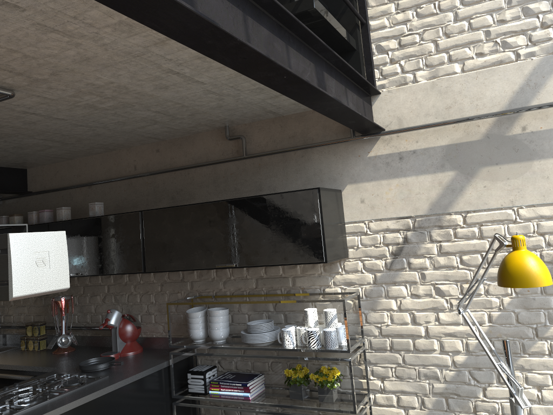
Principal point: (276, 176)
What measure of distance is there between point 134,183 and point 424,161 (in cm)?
223

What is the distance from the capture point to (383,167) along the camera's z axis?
2.90 metres

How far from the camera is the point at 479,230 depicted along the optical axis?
2647 millimetres

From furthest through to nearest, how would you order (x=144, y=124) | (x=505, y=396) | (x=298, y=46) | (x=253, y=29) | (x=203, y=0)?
1. (x=144, y=124)
2. (x=505, y=396)
3. (x=298, y=46)
4. (x=253, y=29)
5. (x=203, y=0)

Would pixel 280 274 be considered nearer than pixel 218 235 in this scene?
No

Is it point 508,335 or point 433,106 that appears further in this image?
point 433,106

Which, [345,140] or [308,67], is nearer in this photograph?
[308,67]

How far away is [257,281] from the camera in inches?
127

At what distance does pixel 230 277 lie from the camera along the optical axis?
131 inches

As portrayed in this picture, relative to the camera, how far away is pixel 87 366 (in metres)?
3.02

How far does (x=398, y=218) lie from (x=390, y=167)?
308mm

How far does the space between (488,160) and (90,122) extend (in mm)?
2352

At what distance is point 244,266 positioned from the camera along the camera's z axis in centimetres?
285

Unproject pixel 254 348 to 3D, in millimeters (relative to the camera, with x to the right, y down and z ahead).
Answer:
(-132, 1037, 2877)

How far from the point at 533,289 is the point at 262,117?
1891 mm

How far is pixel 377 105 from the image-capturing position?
2.94 m

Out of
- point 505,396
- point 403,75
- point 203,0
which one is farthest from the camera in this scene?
point 403,75

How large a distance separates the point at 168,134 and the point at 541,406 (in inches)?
111

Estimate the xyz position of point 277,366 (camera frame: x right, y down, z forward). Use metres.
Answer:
(0.01, 1.23, 3.10)

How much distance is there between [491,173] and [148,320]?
103 inches

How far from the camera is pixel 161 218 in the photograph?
3151 millimetres

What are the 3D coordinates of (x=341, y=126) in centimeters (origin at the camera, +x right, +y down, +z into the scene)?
(41, -32, 304)

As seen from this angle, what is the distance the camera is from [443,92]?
277 cm
